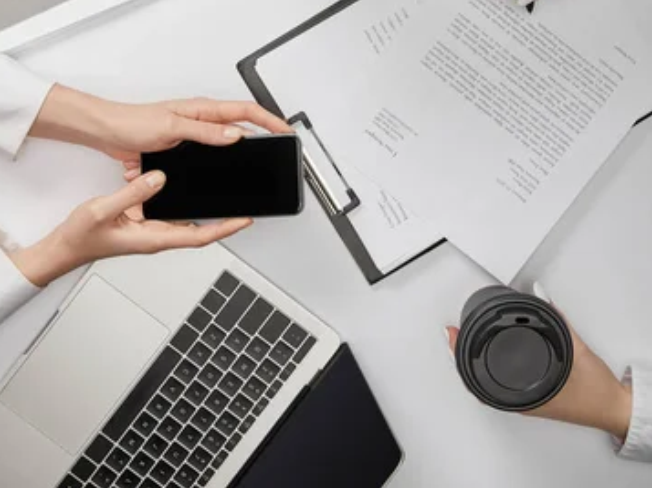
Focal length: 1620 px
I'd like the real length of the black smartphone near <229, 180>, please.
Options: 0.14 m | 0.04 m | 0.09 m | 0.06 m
0.14 m
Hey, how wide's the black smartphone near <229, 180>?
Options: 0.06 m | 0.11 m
0.06 m
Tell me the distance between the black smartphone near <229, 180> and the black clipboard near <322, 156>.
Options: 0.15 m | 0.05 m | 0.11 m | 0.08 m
0.11 m
